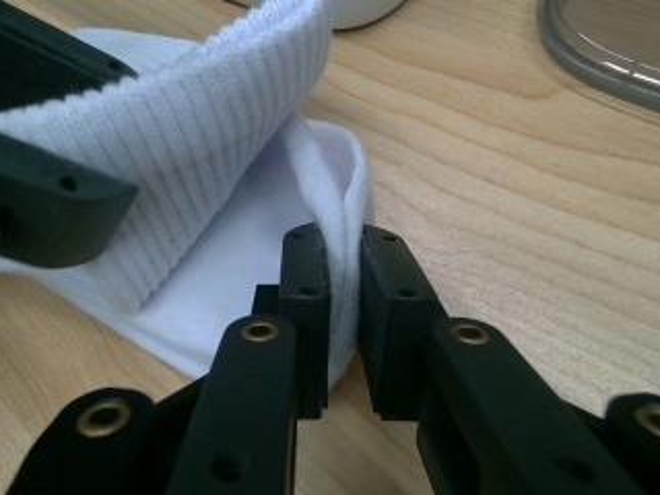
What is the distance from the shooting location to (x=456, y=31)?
0.16 meters

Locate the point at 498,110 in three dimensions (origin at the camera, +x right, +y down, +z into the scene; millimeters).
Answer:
(52, -43, 142)

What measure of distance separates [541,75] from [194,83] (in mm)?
115

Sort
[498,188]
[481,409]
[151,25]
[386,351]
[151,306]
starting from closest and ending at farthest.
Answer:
1. [481,409]
2. [386,351]
3. [151,306]
4. [498,188]
5. [151,25]

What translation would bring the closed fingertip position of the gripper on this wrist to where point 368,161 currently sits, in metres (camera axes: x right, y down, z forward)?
(0.009, -0.030, 0.014)

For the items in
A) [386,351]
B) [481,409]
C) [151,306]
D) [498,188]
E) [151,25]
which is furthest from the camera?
[151,25]

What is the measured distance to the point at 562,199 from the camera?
4.95 inches

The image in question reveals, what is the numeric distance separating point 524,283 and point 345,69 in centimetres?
9.4

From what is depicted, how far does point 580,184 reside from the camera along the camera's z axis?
0.13 m

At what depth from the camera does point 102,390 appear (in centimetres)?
5.9

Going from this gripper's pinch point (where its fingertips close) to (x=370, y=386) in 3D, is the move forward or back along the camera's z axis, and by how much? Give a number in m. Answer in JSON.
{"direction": "back", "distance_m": 0.030}

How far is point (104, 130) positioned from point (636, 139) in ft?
0.45

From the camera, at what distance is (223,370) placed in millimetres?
61

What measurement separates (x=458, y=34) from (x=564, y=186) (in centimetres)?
6.8

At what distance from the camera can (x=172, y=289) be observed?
0.368 ft

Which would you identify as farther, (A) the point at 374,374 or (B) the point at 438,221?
(B) the point at 438,221

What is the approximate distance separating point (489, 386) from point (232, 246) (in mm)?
78

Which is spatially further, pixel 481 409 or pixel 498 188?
pixel 498 188

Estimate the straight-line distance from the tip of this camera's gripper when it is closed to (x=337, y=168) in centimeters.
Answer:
3.0

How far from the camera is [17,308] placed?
12.8cm

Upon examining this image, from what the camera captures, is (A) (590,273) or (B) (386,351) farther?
(A) (590,273)

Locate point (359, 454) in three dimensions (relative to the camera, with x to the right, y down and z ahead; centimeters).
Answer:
(0.7, 4.7, 10.2)

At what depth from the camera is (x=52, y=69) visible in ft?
0.33

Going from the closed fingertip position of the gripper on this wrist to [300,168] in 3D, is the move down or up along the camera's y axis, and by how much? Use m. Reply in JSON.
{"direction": "up", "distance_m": 0.027}

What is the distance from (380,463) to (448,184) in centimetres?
7.7

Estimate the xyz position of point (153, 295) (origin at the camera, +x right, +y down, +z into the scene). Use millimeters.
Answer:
(-45, 12, 111)

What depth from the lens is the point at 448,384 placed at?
6.4 cm
